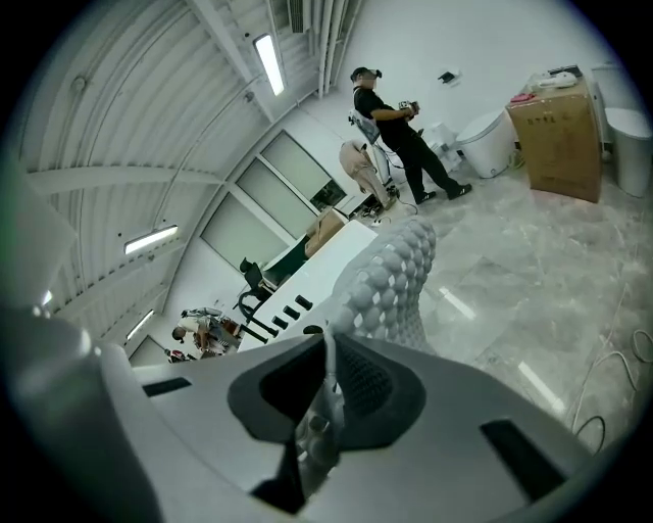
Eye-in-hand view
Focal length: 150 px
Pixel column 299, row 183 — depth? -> Roughly 338.7cm.
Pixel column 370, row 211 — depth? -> Roughly 268.7cm.
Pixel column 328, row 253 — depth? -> Roughly 115.3cm.
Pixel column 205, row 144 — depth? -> Roughly 181.1cm.
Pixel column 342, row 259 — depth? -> Roughly 88.7cm.
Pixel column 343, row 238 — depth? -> Roughly 113.6cm.
